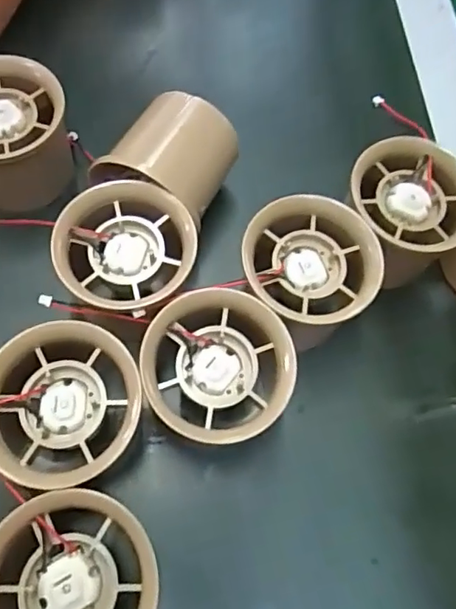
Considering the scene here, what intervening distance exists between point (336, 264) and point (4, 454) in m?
0.14

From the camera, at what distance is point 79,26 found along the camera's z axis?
435 millimetres

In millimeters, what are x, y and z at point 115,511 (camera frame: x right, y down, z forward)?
(-37, 64, 185)

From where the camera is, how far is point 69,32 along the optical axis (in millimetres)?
438

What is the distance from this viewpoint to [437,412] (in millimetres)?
257

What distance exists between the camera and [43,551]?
18.5 centimetres

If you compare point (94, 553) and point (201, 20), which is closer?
point (94, 553)

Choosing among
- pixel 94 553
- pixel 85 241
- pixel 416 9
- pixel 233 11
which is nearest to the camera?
pixel 94 553

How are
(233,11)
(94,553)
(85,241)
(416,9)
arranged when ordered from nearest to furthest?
(94,553) → (85,241) → (416,9) → (233,11)

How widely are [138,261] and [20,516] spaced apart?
3.89 inches

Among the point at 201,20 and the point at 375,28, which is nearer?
the point at 375,28

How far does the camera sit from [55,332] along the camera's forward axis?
20.3 centimetres

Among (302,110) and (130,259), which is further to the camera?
(302,110)

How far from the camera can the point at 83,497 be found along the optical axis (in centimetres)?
18.4

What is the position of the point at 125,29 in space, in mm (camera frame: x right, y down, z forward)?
(-87, -233, 442)

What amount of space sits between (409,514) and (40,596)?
0.15 meters

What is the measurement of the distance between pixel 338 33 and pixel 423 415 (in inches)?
12.07

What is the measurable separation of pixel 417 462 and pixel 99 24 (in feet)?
1.31

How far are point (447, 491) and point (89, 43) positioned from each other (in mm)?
418

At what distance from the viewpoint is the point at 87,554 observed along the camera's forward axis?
187mm

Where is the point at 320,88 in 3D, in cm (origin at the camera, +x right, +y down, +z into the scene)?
(7.6, -18.2, 44.6)

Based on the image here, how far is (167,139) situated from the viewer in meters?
0.24

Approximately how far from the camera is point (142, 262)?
0.734 ft
